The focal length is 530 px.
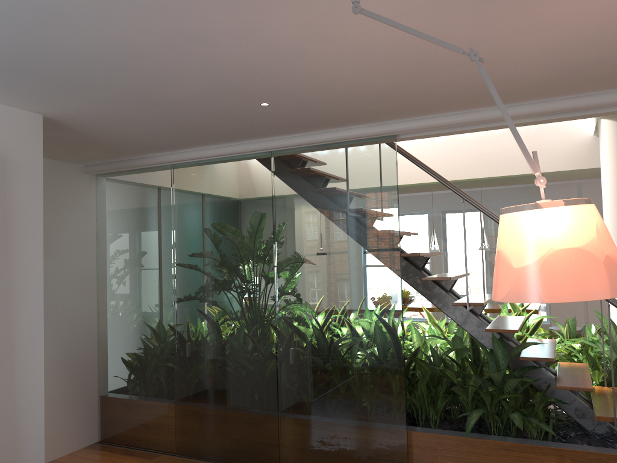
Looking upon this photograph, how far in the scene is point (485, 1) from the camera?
1.79 meters

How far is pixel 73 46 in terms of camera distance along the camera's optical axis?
2056mm

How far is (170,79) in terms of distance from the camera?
8.11 ft

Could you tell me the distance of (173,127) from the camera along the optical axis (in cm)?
335

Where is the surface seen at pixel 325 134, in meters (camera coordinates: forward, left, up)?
(3.55, -0.11, 0.65)

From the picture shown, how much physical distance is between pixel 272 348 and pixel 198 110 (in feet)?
5.72

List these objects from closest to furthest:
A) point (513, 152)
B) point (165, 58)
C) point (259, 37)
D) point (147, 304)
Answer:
point (259, 37) < point (165, 58) < point (147, 304) < point (513, 152)

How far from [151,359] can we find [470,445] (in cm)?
250

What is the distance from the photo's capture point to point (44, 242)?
4159 mm

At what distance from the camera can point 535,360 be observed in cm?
328

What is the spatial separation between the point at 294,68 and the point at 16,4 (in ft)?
3.58

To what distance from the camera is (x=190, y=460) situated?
4039 millimetres

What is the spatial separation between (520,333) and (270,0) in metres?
3.82

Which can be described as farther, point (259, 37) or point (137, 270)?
point (137, 270)

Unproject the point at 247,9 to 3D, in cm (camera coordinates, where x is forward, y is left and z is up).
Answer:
(180, 21, 75)

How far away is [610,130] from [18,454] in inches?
182

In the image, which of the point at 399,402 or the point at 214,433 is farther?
the point at 214,433

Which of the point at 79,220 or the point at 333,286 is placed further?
the point at 79,220

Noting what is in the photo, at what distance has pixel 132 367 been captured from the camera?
440 centimetres

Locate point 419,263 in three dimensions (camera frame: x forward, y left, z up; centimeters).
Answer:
(394, -82, -24)

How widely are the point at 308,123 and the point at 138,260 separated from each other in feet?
6.48

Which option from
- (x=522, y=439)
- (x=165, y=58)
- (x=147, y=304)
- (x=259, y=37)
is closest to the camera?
(x=259, y=37)

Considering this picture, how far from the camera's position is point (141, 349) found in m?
4.36
